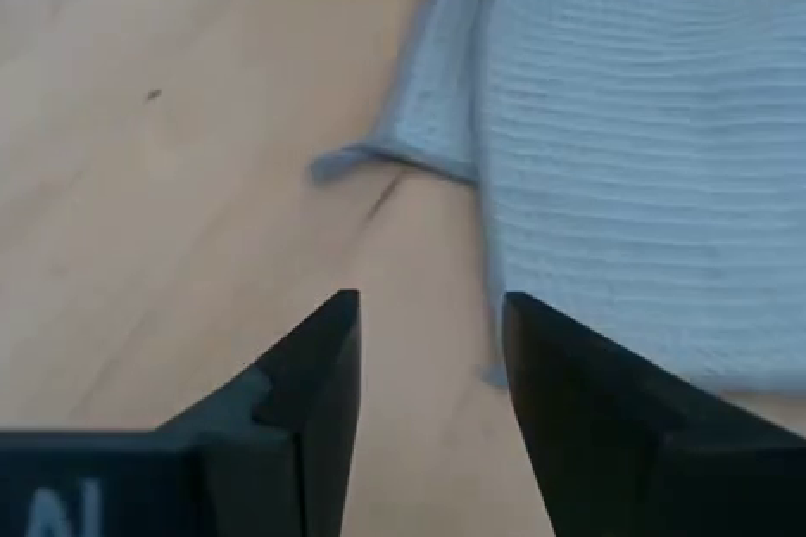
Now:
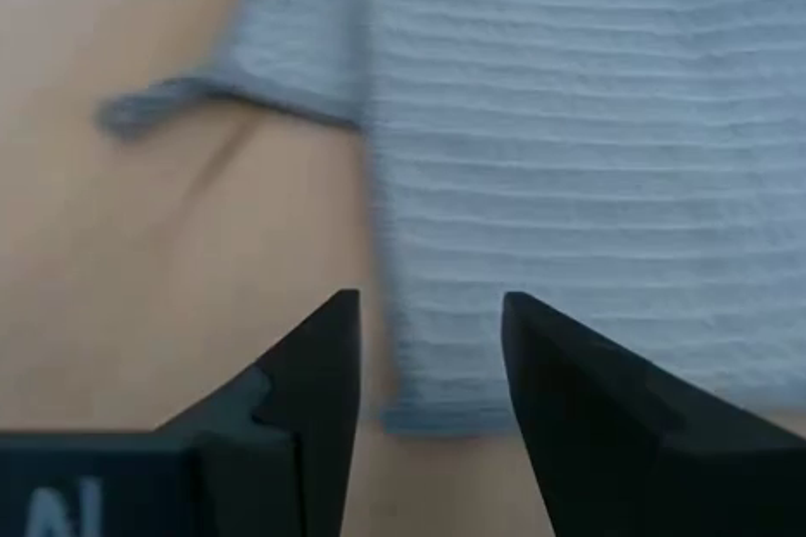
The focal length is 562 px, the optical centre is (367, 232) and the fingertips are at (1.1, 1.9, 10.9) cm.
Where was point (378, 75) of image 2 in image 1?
[486, 146]
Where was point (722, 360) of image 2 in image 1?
[711, 358]
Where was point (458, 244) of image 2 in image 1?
[536, 267]
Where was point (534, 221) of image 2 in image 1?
[588, 254]
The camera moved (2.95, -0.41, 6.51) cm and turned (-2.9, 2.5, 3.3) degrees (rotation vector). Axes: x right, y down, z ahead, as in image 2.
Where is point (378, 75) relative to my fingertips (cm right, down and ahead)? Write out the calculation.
In image 1: (486, 146)
Lens distortion: small
Corrected for the turn = (486, 146) rotated by (2.9, -2.5, -3.3) degrees = (456, 111)
Disparity in x = 456 - 378 = 78 px
Pixels from centre = 456 - 367 = 89 px
Depth = (focal length × move right - pixels from centre × move ahead) / disparity = (562 × 2.95 - 89 × 6.51) / 78 = (1657.9 - 579.39) / 78 = 1078.51 / 78 = 13.8 cm
Right of the camera = (x - centre x) × depth / focal length = (378 - 367) × 13.8 / 562 = 0.3 cm
Down from the camera = (y - centre y) × depth / focal length = (75 - 232) × 13.8 / 562 = -3.9 cm
From the fingertips = (right, down, depth) - fingertips = (0.3, -3.9, 13.8) - (1.1, 1.9, 10.9) = (-0.8, -5.8, 2.9) cm
Between the fingers? no
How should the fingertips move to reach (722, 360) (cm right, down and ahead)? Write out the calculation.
In image 1: (711, 358)
Lens distortion: small
Corrected for the turn = (711, 358) rotated by (2.9, -2.5, -3.3) degrees = (681, 307)
Disparity in y = 307 - 360 = -53 px
Pixels from centre = 307 - 232 = 75 px
Depth = (focal length × move down - pixels from centre × move ahead) / disparity = (562 × (-0.41) - 75 × 6.51) / (-53) = (-230.42 - 488.25) / (-53) = -718.67 / (-53) = 13.6 cm
Right of the camera = (x - centre x) × depth / focal length = (722 - 367) × 13.6 / 562 = 8.6 cm
Down from the camera = (y - centre y) × depth / focal length = (360 - 232) × 13.6 / 562 = 3.1 cm
From the fingertips = (right, down, depth) - fingertips = (8.6, 3.1, 13.6) - (1.1, 1.9, 10.9) = (7.5, 1.2, 2.7) cm
Between the fingers? no
